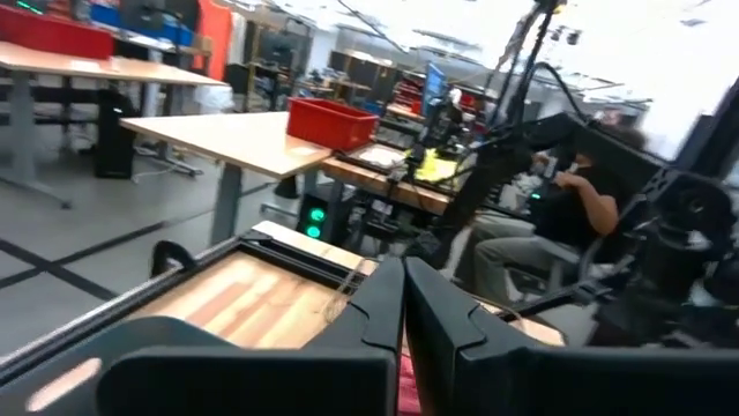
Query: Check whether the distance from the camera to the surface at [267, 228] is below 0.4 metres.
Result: no
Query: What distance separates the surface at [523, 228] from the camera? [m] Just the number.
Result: 2.01
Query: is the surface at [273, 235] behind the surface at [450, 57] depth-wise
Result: no
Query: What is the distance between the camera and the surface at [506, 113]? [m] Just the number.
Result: 1.79
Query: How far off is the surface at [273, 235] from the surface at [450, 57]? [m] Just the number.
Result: 4.66
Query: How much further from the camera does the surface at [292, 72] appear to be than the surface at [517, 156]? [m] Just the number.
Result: 4.55
